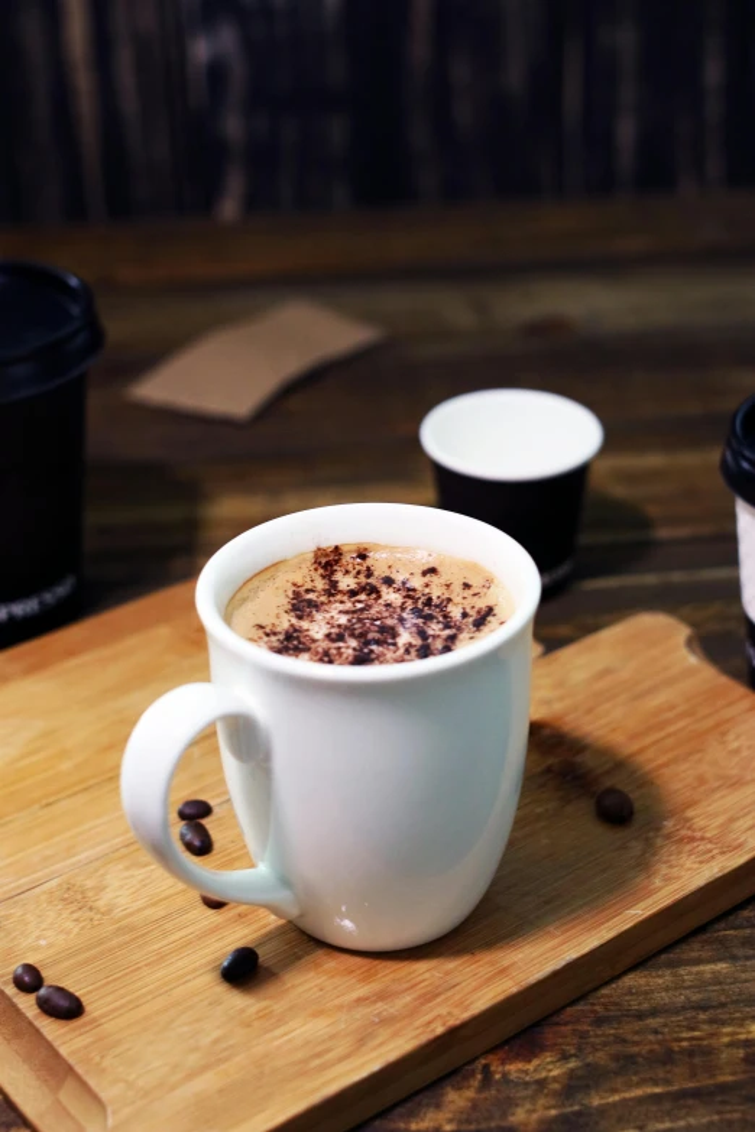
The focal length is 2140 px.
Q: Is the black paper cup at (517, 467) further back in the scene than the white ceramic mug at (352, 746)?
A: yes
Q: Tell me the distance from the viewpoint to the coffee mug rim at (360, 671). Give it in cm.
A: 53.0 cm, roughly.
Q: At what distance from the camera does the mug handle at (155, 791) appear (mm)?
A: Roughly 532 mm from the viewpoint.
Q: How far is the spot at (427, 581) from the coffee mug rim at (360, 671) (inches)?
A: My estimate is 2.6 in.
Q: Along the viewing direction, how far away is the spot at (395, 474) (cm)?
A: Estimated at 89.3 cm.
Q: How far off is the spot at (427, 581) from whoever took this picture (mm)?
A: Somewhere near 590 mm.
